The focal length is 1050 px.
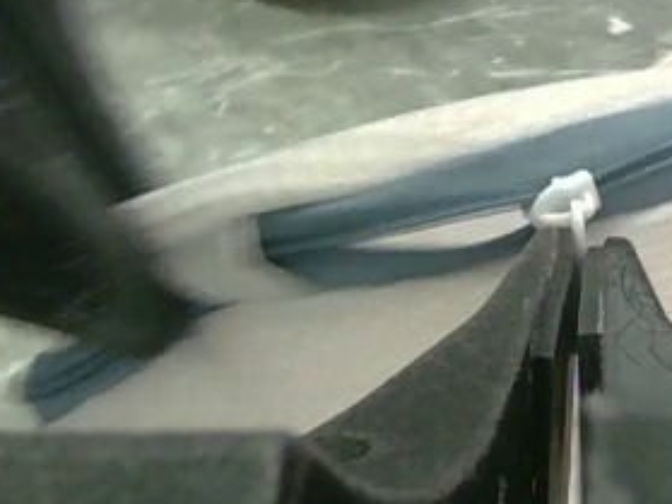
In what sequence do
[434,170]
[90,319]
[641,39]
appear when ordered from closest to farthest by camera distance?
[434,170] → [90,319] → [641,39]

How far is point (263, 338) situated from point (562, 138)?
0.060m

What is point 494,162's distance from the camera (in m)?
0.147

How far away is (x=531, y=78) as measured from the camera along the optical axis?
0.458m

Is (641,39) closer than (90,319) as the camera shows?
No

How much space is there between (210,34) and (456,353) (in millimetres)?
429

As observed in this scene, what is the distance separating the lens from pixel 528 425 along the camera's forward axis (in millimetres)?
81

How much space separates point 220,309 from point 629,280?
0.269 ft

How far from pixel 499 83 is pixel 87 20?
198mm

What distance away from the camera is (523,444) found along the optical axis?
2.99 inches

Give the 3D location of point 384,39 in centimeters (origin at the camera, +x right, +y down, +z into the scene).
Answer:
(2.2, -9.8, 48.9)

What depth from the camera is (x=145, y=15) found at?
524 millimetres

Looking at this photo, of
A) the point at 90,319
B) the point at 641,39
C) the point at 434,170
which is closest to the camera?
the point at 434,170

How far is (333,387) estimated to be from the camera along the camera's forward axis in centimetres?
17.1

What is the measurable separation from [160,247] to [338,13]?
0.350 metres

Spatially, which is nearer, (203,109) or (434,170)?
(434,170)

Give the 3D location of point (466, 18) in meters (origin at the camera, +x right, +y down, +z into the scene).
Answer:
(0.060, -0.110, 0.492)

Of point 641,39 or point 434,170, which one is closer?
point 434,170

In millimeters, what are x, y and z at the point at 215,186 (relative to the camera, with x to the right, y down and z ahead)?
(-17, -10, 166)

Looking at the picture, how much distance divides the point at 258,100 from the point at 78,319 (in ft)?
0.987

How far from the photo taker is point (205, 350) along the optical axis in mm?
185

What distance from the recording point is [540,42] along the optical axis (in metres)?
0.474

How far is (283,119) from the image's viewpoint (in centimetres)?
46.4
